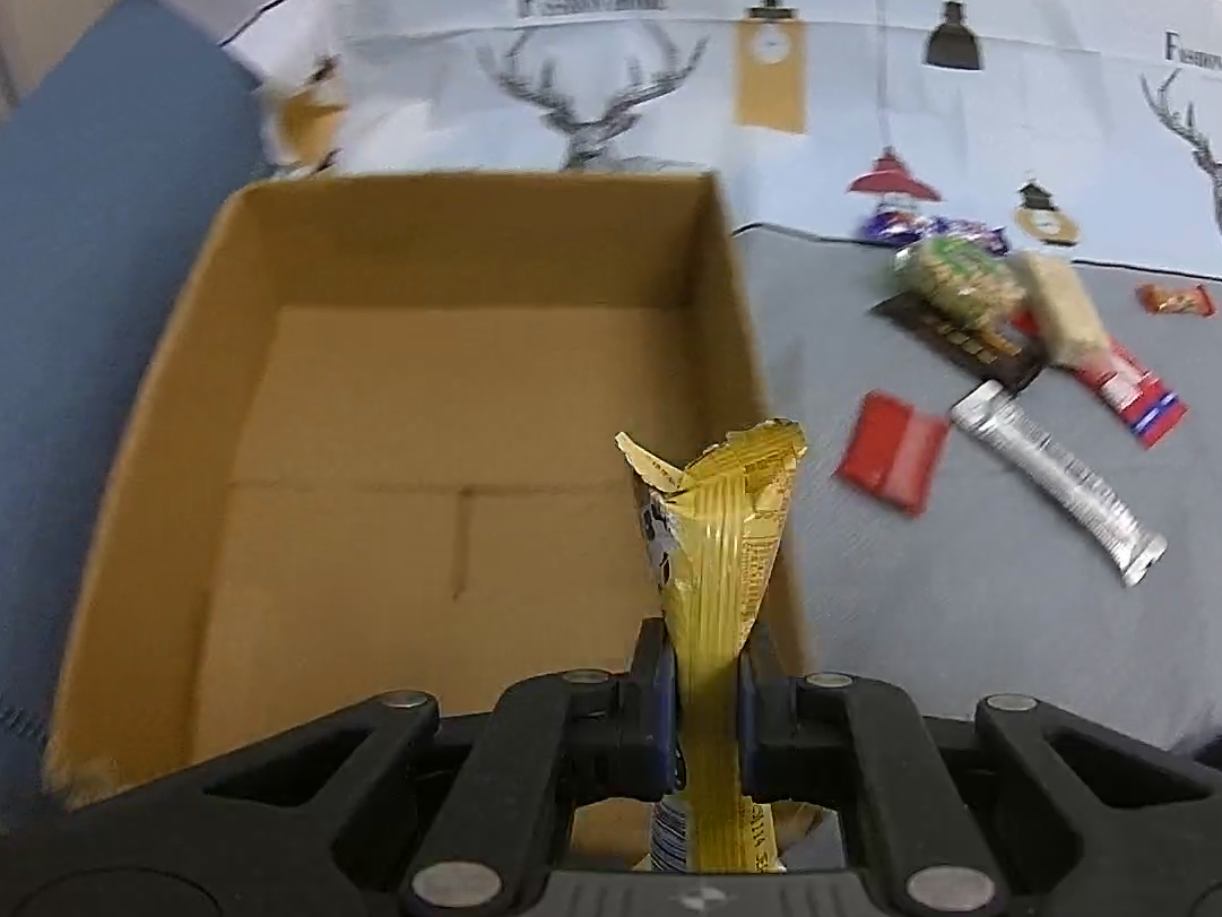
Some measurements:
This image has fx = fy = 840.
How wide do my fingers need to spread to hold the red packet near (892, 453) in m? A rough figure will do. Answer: I'd estimate 0.05 m.
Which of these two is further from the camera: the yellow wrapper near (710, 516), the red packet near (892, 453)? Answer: I think the red packet.
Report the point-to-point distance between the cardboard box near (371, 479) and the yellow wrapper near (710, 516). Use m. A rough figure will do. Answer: Looks like 0.34 m.
